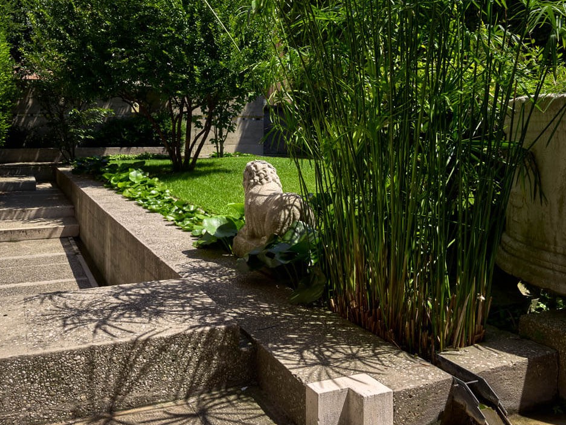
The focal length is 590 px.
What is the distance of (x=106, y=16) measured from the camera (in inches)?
377

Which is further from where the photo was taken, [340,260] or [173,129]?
[173,129]

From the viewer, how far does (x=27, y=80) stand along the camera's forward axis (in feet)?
51.5

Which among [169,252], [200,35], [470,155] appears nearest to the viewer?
[470,155]

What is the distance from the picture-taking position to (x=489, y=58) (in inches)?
85.5

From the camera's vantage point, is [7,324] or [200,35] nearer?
[7,324]

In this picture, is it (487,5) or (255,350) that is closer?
(487,5)

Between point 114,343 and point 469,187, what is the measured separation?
1.58 m

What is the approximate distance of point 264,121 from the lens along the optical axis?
19090 millimetres

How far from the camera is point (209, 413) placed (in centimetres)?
240

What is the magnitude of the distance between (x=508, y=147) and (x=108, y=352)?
189cm

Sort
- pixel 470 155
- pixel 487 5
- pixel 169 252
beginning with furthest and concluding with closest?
pixel 169 252, pixel 470 155, pixel 487 5

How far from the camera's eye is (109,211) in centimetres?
654

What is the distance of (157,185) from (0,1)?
466 centimetres

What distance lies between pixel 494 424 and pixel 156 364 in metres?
1.33

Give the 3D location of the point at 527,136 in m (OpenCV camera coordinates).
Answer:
(1.19, -0.37, 2.90)

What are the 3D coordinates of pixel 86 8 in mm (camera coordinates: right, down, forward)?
(-3364, -3477, 10101)

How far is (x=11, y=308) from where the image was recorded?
9.19 feet

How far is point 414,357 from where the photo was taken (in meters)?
2.44

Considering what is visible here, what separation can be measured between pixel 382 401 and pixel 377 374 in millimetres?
178

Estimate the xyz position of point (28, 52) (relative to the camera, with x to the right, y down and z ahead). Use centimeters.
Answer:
(-629, -396, 1463)

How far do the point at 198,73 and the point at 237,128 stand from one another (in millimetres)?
8958

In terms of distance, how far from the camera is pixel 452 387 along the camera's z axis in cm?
225
